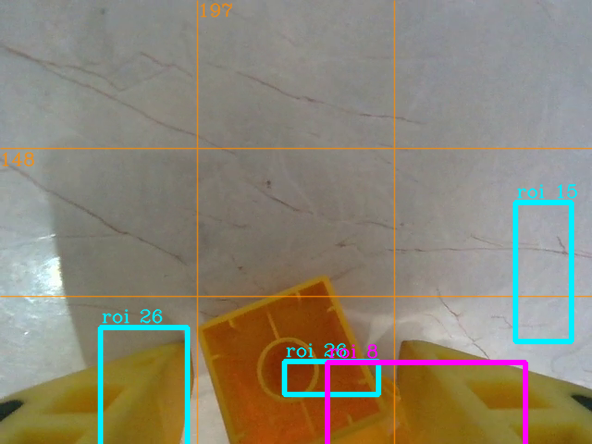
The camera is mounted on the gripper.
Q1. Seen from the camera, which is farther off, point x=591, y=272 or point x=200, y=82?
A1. Point x=591, y=272

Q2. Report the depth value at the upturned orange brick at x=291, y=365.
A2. 8.5 cm

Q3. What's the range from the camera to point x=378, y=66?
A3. 7.6 cm

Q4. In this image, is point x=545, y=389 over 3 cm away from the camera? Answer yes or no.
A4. Yes

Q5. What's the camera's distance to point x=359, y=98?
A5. 7.8 cm

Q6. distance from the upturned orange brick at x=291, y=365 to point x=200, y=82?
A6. 6.5 cm

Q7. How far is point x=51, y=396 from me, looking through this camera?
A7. 6.4 cm

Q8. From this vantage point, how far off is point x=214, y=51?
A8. 6.7 cm

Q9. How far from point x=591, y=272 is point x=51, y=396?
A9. 15.4 cm

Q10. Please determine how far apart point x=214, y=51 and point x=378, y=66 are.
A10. 3.4 cm

